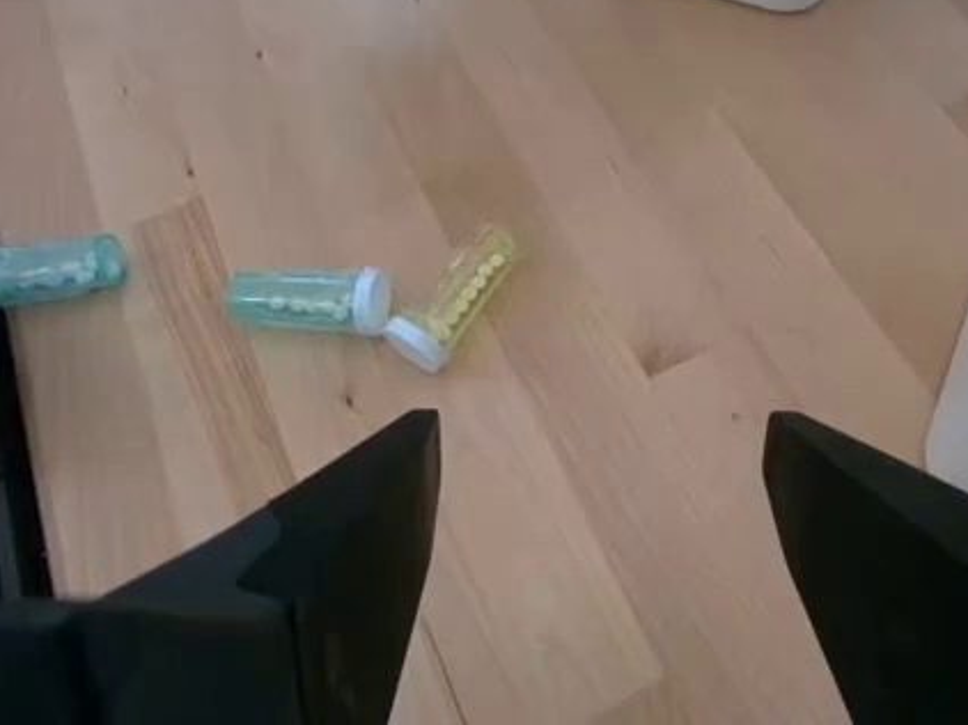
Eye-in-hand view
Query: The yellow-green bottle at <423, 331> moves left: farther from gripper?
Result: Yes
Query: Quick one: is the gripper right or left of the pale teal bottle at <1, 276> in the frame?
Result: Right
